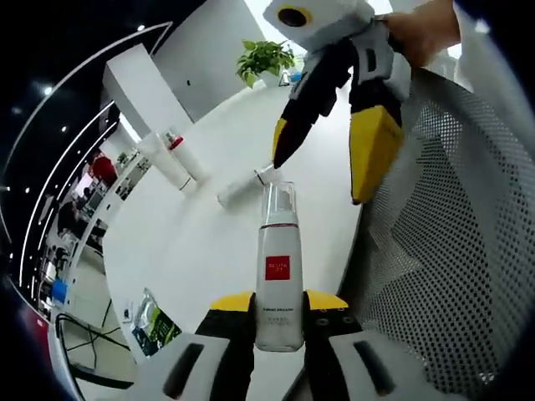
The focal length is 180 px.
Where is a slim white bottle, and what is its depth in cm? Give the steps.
Location: (279, 273)
Edge pixels: (257, 266), (301, 266)
Apparent span = 301 - 257 = 44 px
True span ≈ 2.6 cm
Distance from the camera = focal length * true span / apparent span = 180 * 2.6 / 44 = 10.6 cm
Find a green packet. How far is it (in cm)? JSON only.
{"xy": [155, 329], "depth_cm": 20.0}
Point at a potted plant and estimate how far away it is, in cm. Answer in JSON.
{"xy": [270, 63], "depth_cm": 76.4}
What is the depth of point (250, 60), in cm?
77.0
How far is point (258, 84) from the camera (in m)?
1.197
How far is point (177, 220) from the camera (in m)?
0.359
